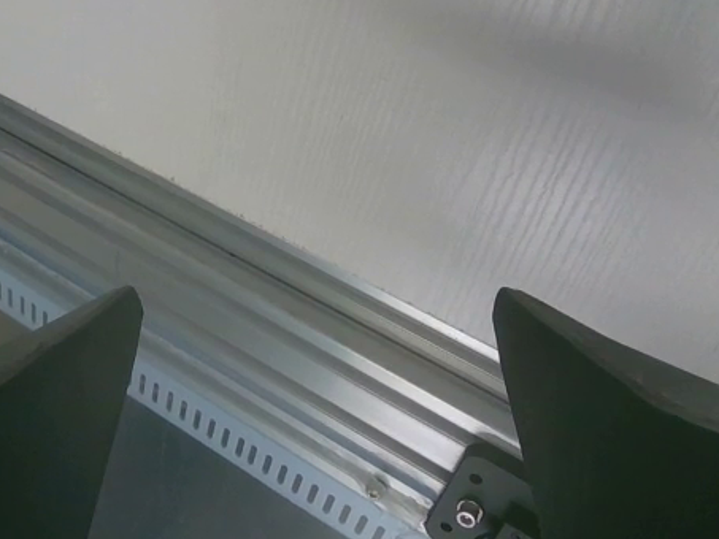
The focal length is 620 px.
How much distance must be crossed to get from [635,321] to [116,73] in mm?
268

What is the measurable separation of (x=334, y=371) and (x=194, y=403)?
11.1 centimetres

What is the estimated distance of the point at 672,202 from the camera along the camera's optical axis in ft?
0.746

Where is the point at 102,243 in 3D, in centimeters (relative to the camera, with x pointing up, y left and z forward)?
(1.6, 15.5, 36.3)

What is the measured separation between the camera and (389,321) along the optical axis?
0.994ft

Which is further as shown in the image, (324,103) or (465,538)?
(465,538)

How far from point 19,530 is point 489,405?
0.791 ft

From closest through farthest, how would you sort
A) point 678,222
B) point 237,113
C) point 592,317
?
point 678,222, point 592,317, point 237,113

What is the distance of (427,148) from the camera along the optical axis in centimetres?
25.6

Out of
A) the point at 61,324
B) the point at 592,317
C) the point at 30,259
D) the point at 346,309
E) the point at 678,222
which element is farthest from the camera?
the point at 30,259

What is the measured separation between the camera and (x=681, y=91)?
211 millimetres

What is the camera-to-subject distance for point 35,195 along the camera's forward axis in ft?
1.221

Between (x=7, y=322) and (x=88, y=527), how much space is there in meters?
0.385

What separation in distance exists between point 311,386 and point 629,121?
20.6 centimetres

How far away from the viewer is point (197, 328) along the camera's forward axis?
359 millimetres

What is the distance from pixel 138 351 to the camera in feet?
1.273

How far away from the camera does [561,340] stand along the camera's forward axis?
111 mm

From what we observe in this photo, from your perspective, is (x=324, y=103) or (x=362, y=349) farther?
(x=362, y=349)

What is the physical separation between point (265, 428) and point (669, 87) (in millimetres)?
271

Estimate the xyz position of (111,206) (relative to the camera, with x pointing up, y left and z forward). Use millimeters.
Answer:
(36, 143, 348)

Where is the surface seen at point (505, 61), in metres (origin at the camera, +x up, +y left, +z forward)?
(0.078, -0.054, 0.230)

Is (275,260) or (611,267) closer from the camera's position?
(611,267)

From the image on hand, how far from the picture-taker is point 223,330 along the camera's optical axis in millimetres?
351
